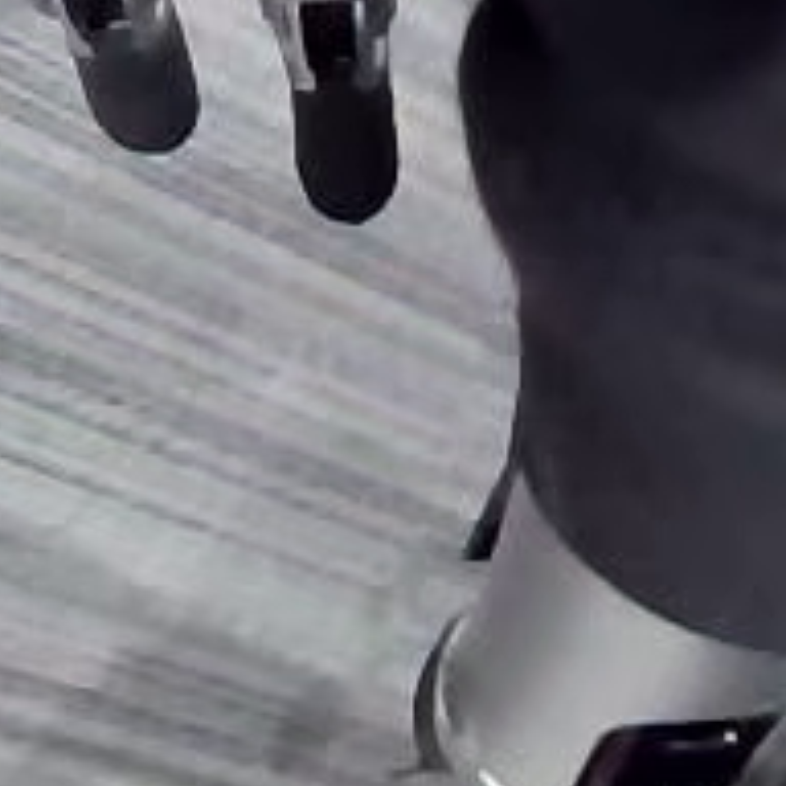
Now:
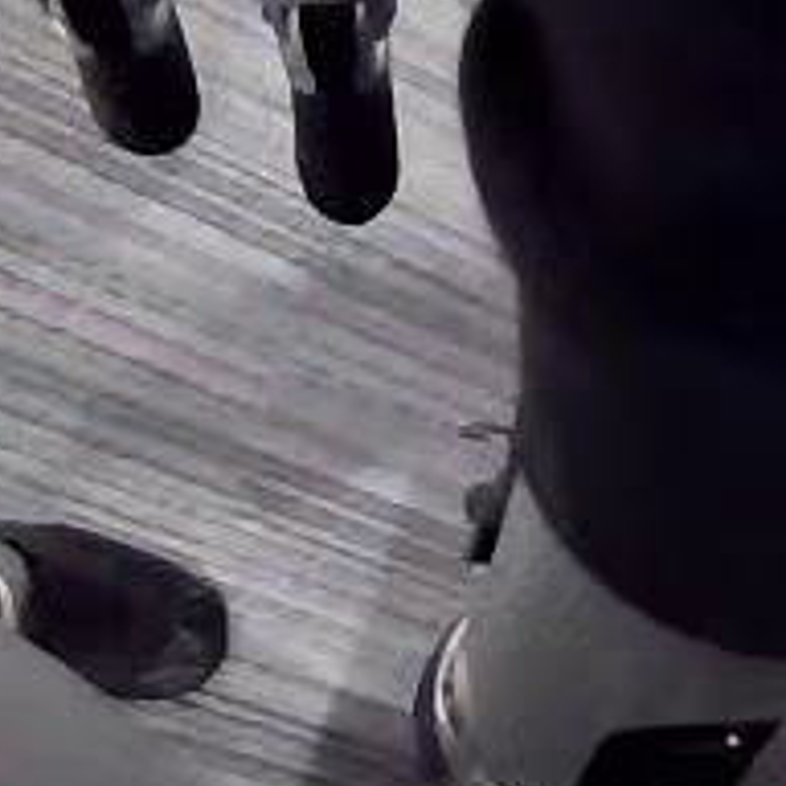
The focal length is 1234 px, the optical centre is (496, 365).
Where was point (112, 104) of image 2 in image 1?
on the gripper
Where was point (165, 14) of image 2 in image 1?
on the gripper
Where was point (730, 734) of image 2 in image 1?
on the gripper
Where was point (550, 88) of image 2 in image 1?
on the gripper
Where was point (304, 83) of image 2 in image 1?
on the gripper
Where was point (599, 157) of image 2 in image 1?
on the gripper
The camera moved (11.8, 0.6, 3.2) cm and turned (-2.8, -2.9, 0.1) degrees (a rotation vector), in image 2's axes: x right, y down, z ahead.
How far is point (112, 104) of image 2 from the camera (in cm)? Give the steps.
Same point in image 1: it moves with the camera, so can't triangulate
Estimated depth ≈ 21.3 cm
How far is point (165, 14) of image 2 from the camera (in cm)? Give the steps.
Same point in image 1: it moves with the camera, so can't triangulate
Estimated depth ≈ 19.5 cm
